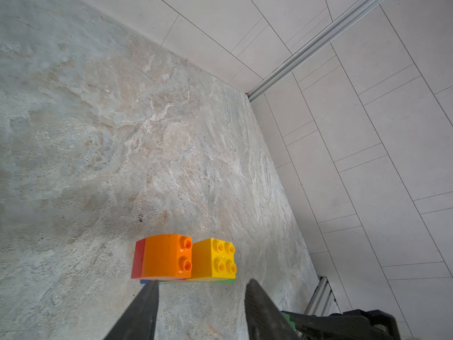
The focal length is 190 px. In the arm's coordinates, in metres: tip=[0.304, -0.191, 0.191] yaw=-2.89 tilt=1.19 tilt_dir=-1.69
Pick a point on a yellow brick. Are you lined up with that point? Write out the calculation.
Yellow brick: pixel (213, 259)
Spot straight below the gripper: (92, 299)
Offset right in the image: about 0.055 m
Offset up in the image: about 0.026 m
Image right, in the arm's axes = (cos(yaw), sin(yaw)) = (cos(-2.89), sin(-2.89)) = (-0.969, -0.249)
Image up, in the arm's axes = (-sin(yaw), cos(yaw)) = (0.249, -0.969)
Move = offset right * image right + offset up * image up = 0.055 * (-0.969, -0.249) + 0.026 * (0.249, -0.969) = (-0.047, -0.039) m
Target = tip + move = (0.304, -0.191) + (-0.047, -0.039) = (0.257, -0.230) m
Distance to move = sqrt((-0.047)^2 + (-0.039)^2) = 0.061 m
Lined up (within 0.02 m)? 0.061 >= 0.02, so no
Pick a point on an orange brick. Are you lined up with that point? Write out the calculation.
Orange brick: pixel (166, 255)
Spot straight below the gripper: (92, 299)
Offset right in the image: about 0.014 m
Offset up in the image: about 0.025 m
Image right, in the arm's axes = (cos(yaw), sin(yaw)) = (cos(-2.89), sin(-2.89)) = (-0.969, -0.249)
Image up, in the arm's axes = (-sin(yaw), cos(yaw)) = (0.249, -0.969)
Move = offset right * image right + offset up * image up = 0.014 * (-0.969, -0.249) + 0.025 * (0.249, -0.969) = (-0.007, -0.028) m
Target = tip + move = (0.304, -0.191) + (-0.007, -0.028) = (0.297, -0.219) m
Distance to move = sqrt((-0.007)^2 + (-0.028)^2) = 0.029 m
Lined up (within 0.02 m)? 0.029 >= 0.02, so no
